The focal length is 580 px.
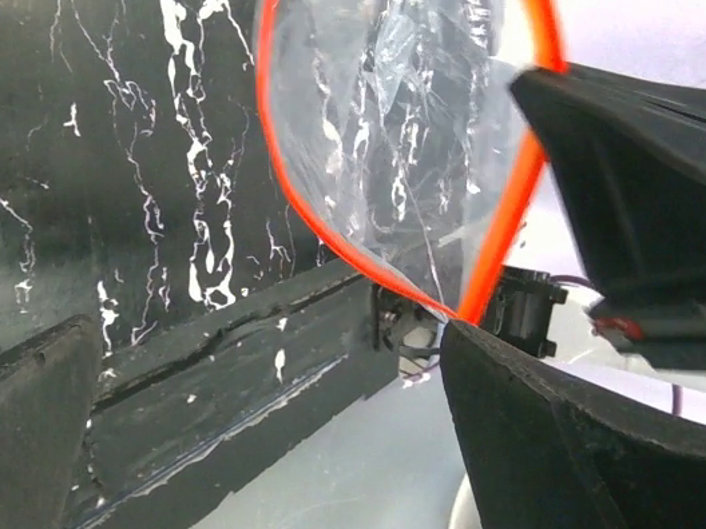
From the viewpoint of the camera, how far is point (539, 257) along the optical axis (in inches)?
23.80

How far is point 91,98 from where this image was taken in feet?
0.912

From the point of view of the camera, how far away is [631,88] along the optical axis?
7.36 inches

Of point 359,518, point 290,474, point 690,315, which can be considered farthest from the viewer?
point 359,518

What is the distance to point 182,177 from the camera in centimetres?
33.6

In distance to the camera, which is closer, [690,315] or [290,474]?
[690,315]

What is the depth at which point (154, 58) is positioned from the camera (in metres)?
0.306

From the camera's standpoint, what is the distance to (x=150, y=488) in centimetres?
35.7

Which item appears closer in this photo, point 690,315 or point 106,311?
point 690,315

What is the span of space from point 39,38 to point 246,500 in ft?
1.161

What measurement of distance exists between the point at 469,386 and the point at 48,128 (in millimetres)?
236

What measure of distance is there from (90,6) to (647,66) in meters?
0.652

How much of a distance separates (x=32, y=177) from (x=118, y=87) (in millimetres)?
67

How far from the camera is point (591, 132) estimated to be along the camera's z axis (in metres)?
0.191

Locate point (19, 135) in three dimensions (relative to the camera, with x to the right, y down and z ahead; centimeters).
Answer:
(-15.6, -6.0, 25.1)

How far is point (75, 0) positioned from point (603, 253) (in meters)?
0.256

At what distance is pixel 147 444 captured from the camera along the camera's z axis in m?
0.353

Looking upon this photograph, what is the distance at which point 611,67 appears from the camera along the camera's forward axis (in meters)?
0.730

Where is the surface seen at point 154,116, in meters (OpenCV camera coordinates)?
(-0.112, -0.083, 0.312)

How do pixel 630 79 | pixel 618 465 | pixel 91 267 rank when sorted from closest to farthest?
pixel 618 465 → pixel 630 79 → pixel 91 267

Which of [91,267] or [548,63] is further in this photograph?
[91,267]

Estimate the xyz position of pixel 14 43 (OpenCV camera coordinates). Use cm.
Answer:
(-15.3, -10.0, 24.1)

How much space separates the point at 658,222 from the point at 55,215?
25.5 centimetres
